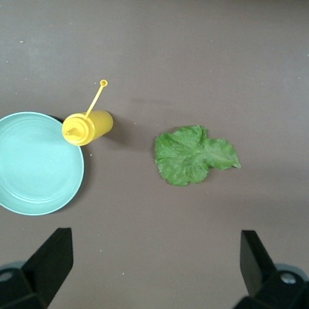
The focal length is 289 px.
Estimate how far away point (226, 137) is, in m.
0.563
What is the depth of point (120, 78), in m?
0.546
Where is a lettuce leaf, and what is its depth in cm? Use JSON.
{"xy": [194, 154], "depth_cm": 55.6}
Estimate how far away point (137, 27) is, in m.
0.536
